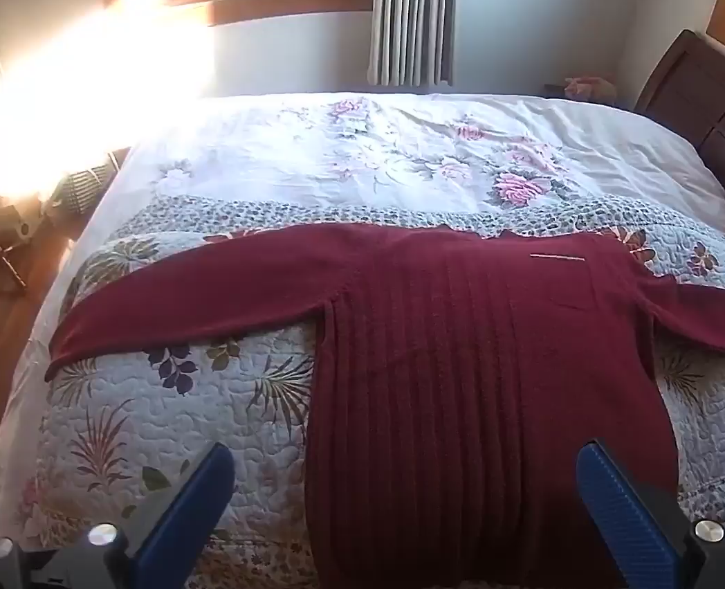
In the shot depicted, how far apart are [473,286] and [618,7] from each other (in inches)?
81.08

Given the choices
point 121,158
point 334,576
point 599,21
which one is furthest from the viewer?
point 121,158

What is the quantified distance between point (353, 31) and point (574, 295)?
5.859ft

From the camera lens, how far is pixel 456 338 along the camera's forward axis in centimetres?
46.6

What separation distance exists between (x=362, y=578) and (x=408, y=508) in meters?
0.10

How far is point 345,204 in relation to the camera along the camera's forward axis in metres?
1.00

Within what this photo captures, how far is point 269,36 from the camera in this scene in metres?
1.75

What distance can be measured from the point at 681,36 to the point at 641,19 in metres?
0.43

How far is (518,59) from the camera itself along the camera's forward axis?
5.798ft

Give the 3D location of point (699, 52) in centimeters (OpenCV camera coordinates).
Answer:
(125.0, -98.0, 104.4)

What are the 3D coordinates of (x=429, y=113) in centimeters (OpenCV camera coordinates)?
(20.2, -58.3, 126.8)

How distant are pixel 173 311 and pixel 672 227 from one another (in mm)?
854

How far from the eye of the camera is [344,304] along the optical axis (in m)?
0.52

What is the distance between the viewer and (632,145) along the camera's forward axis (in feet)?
3.45

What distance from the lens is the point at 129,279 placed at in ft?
1.75

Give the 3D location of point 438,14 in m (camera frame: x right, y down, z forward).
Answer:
(0.299, -1.243, 1.556)

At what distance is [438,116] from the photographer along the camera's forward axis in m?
1.25

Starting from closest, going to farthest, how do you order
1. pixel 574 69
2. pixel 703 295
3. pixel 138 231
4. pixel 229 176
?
1. pixel 703 295
2. pixel 138 231
3. pixel 229 176
4. pixel 574 69

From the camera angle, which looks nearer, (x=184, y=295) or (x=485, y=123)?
(x=184, y=295)

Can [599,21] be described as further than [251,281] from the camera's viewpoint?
Yes

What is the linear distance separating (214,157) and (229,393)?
0.95m

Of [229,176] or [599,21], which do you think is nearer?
[229,176]

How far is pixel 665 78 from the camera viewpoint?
123.5 cm
